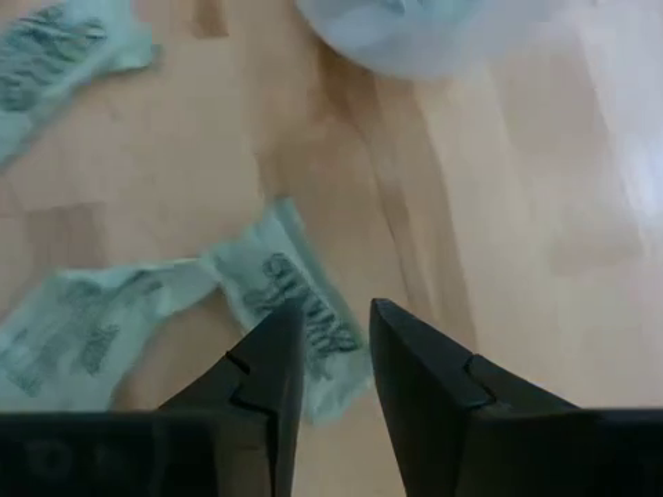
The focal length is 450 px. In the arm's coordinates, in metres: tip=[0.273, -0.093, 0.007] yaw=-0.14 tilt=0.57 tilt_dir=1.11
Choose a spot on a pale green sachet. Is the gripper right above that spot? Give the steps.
Pale green sachet: at (265, 267)
Where the gripper would land: (330, 323)
Offset right in the image: about -0.018 m
Offset up in the image: about 0.015 m
Image right, in the arm's axes = (cos(yaw), sin(yaw)) = (cos(-0.14), sin(-0.14)) = (0.990, -0.140)
Image up, in the arm's axes = (-sin(yaw), cos(yaw)) = (0.140, 0.990)
Move = offset right * image right + offset up * image up = -0.018 * (0.990, -0.140) + 0.015 * (0.140, 0.990) = (-0.016, 0.017) m
Goal = tip + move = (0.273, -0.093) + (-0.016, 0.017) = (0.257, -0.076) m
Length of the move = sqrt((-0.016)^2 + 0.017^2) = 0.023 m
Lined up (within 0.02 m)? 0.023 >= 0.02, so no
